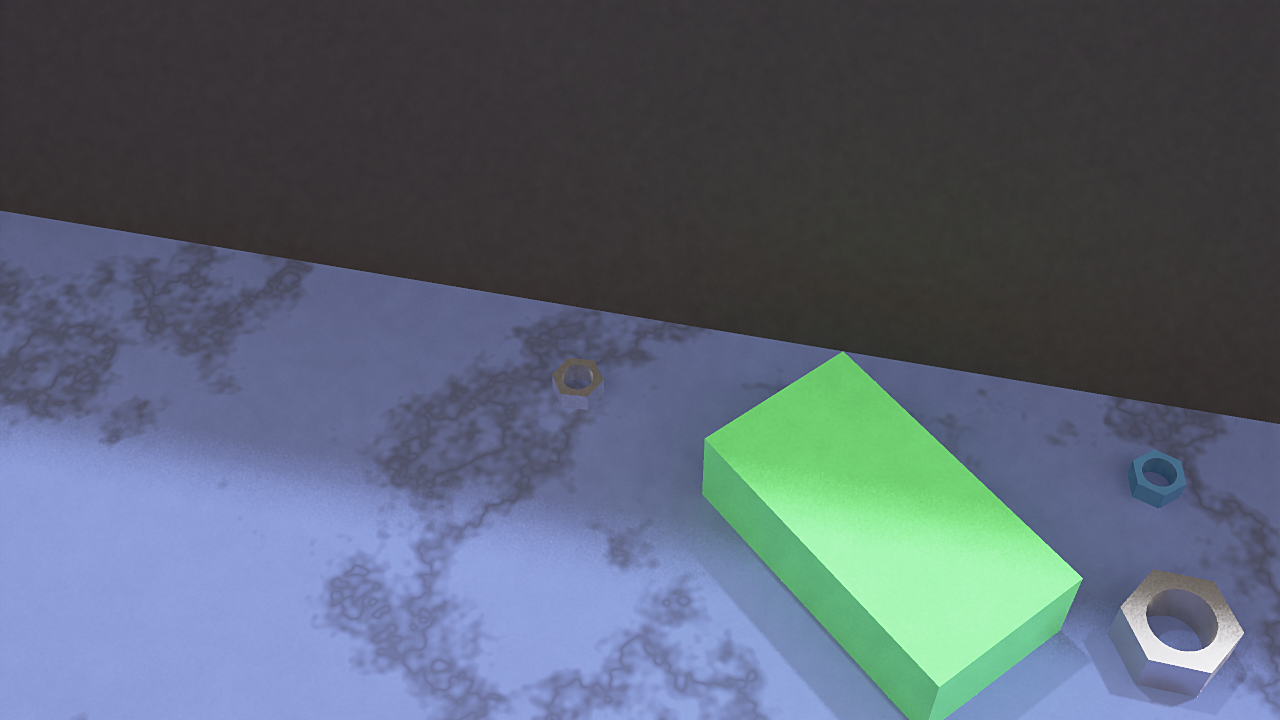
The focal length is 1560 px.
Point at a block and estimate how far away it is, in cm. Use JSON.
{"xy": [887, 538], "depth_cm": 28.5}
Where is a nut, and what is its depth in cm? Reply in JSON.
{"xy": [1162, 468], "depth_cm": 31.5}
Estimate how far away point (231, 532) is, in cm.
31.0
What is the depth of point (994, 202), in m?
0.292
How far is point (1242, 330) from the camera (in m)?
0.305
